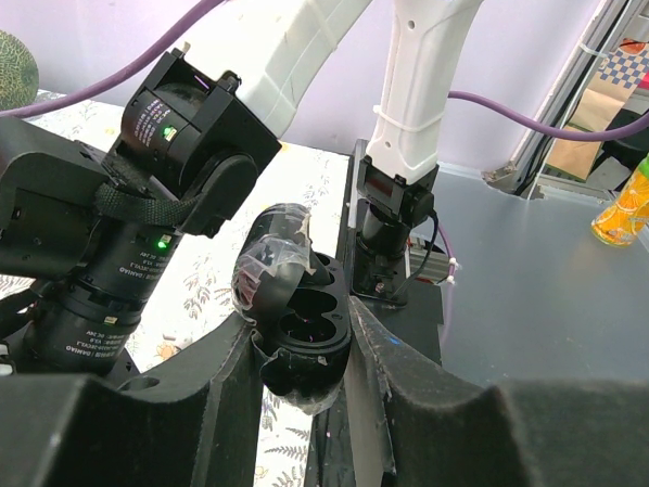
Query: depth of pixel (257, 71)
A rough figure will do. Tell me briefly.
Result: Depth: 22 centimeters.
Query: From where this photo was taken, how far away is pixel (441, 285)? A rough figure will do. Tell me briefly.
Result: Somewhere near 56 centimeters.
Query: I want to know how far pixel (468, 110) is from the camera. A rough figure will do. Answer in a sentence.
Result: It's about 74 centimeters away.
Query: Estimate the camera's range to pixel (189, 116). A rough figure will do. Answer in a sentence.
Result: I'd say 22 centimeters.
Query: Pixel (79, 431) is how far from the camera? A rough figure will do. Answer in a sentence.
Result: The camera is 3 centimeters from pixel (79, 431).
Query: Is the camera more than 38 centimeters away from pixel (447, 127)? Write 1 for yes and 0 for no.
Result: 1
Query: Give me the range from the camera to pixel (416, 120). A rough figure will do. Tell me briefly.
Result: Roughly 41 centimeters.
